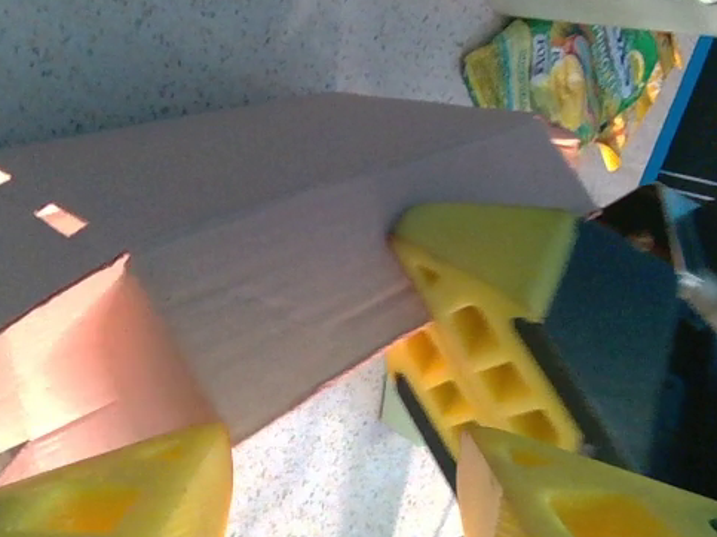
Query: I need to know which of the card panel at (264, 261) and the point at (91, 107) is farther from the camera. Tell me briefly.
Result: The point at (91, 107).
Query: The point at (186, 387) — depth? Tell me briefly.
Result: I'd say 99 mm.
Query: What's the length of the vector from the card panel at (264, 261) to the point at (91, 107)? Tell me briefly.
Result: Looks like 149 mm.
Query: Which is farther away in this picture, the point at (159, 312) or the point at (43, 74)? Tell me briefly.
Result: The farther one is the point at (43, 74).
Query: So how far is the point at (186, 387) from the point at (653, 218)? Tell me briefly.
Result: My estimate is 158 mm.
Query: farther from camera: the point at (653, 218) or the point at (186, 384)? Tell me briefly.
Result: The point at (653, 218) is more distant.
